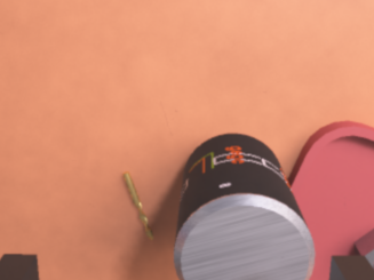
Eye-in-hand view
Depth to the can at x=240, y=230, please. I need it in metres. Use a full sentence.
The z-distance from the camera to the can at x=240, y=230 is 0.225m.

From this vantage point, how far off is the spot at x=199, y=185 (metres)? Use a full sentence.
From where the picture was taken, the spot at x=199, y=185 is about 0.253m away.

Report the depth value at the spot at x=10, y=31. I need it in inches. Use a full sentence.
The spot at x=10, y=31 has a depth from the camera of 12.1in.

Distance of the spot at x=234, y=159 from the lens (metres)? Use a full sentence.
The camera is separated from the spot at x=234, y=159 by 0.269m.

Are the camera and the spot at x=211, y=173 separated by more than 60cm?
no

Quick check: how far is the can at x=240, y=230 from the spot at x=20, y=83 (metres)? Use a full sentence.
The spot at x=20, y=83 lies at a distance from the can at x=240, y=230 of about 0.195m.

